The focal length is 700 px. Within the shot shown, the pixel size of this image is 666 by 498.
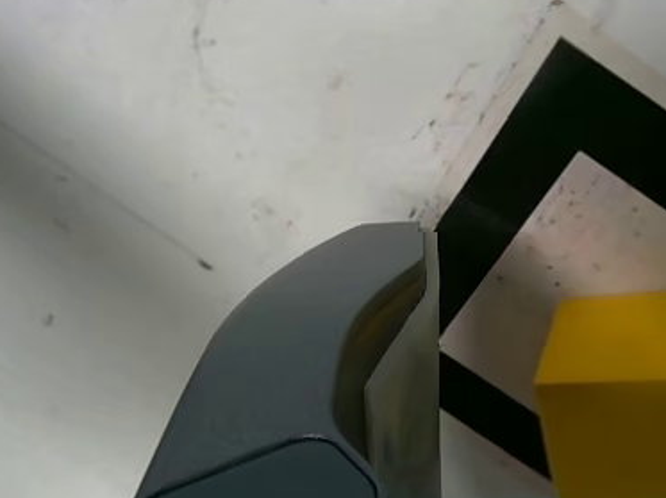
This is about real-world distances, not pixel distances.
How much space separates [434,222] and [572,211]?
0.036 m

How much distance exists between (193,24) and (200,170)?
39mm

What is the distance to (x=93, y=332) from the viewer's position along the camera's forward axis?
255 millimetres

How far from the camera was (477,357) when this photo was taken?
19.5 centimetres

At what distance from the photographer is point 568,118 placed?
0.158 meters

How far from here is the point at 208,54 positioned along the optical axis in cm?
19.0

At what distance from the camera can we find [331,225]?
0.645 ft

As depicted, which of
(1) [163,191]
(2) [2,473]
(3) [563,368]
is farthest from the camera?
(2) [2,473]

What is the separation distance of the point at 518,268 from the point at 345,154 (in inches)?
2.13

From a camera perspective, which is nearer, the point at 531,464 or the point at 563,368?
the point at 563,368

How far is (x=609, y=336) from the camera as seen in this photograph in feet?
0.500

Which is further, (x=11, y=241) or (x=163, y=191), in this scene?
(x=11, y=241)

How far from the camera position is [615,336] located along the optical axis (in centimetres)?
15.1

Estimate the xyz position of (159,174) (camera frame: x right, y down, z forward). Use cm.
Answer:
(-5.0, -2.1, 21.3)

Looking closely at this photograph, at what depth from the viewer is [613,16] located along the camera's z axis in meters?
0.146

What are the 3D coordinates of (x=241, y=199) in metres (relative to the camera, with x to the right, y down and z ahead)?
(-0.025, -0.014, 0.205)

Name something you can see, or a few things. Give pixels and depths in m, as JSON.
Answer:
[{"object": "yellow cube", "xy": [636, 400], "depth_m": 0.134}]
